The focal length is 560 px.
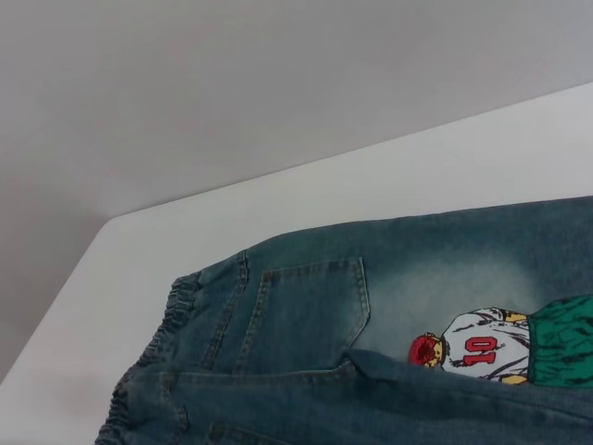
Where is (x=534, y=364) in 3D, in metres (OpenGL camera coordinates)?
(0.140, -0.085, -0.344)

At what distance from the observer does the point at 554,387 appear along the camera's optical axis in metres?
0.33

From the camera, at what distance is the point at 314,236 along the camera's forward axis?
54.1cm

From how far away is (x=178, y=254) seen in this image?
72.7cm

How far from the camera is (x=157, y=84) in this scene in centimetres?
60.6

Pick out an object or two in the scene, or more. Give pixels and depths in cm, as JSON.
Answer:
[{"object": "shorts", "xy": [307, 314], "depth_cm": 48.4}]

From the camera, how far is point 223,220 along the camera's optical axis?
713 millimetres

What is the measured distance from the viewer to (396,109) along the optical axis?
21.92 inches

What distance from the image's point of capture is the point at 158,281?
0.71 metres

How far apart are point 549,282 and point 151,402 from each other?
34.6cm

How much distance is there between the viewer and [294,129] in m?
0.62

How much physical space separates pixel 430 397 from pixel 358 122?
31.9cm

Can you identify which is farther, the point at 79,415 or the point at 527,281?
the point at 79,415

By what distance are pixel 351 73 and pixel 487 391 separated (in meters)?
0.32

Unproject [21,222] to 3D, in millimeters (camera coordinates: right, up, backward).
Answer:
(-495, 4, -998)

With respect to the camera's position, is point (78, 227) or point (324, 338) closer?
point (324, 338)

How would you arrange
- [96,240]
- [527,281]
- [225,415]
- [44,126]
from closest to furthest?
[527,281], [225,415], [44,126], [96,240]

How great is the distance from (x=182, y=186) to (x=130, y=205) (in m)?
0.13
